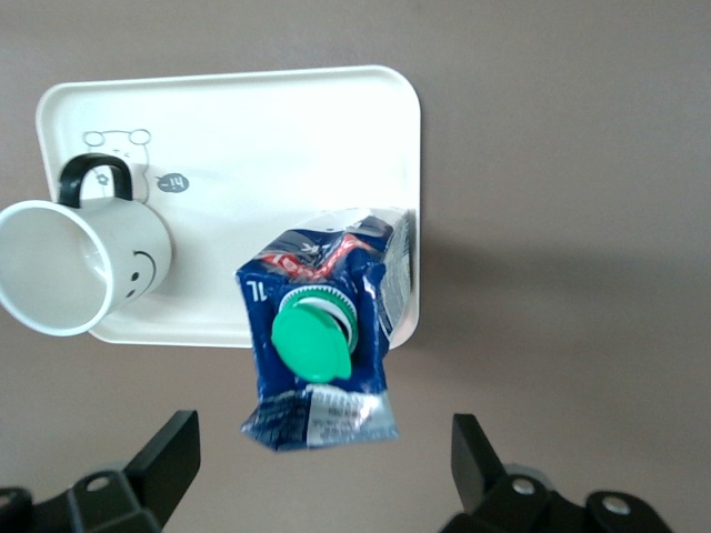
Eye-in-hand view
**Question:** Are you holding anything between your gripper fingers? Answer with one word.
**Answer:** No

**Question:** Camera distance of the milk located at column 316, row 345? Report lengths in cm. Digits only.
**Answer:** 14.9

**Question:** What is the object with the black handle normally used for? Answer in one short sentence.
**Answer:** It is a mug, normally used for drinking beverages.

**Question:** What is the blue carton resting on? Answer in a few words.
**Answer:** The white tray.

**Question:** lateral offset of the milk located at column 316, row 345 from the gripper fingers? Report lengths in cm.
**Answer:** left: 0.4

